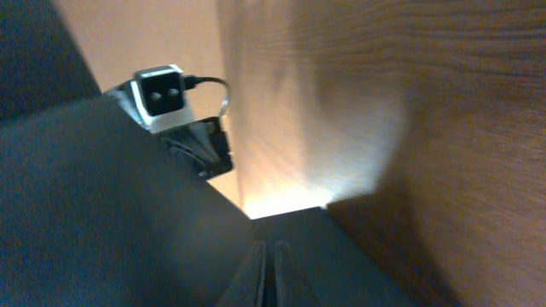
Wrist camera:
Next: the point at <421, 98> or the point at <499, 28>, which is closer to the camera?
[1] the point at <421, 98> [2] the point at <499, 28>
2
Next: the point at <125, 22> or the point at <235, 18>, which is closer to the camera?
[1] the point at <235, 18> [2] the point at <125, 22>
1
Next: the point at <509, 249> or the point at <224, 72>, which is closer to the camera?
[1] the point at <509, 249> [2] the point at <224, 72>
1
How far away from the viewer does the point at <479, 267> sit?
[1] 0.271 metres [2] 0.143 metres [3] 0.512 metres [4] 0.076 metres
2
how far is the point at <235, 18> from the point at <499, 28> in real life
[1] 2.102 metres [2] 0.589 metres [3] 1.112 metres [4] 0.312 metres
2
